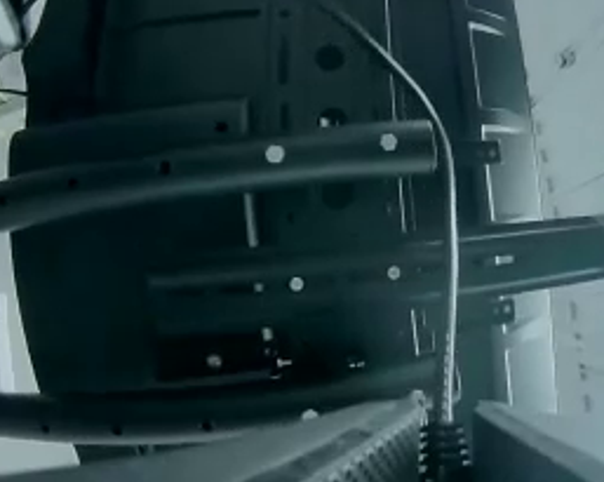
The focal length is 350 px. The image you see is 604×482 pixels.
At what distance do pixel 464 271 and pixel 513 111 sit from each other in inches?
10.64

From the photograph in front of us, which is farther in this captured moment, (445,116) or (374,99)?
(445,116)

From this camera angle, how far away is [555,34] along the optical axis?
5.347 ft

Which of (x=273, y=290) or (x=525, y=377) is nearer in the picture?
(x=273, y=290)

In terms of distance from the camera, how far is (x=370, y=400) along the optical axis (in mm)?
287

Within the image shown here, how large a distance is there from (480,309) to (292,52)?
1.134 ft

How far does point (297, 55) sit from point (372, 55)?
0.240 feet

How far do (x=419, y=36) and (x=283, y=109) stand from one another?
0.223 meters

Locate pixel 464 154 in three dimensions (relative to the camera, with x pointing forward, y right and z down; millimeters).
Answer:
(373, 181, -103)

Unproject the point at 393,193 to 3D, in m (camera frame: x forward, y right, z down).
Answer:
(0.329, 0.084, -0.045)

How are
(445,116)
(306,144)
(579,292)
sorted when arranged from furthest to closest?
1. (579,292)
2. (445,116)
3. (306,144)

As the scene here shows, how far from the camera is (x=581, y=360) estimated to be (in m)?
1.784

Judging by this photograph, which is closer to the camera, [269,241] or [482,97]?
[269,241]

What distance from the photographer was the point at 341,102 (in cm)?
33.1

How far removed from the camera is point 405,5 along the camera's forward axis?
406 millimetres

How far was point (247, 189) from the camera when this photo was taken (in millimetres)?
306

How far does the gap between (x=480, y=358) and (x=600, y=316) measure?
1892 millimetres

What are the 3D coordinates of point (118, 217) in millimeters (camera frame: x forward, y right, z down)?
(400, -199, -24)

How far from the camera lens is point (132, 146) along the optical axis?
406 mm

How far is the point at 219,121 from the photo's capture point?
401 mm

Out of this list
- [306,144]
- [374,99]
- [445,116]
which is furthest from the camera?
[445,116]

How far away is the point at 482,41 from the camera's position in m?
0.405

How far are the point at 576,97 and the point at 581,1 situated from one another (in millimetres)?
583
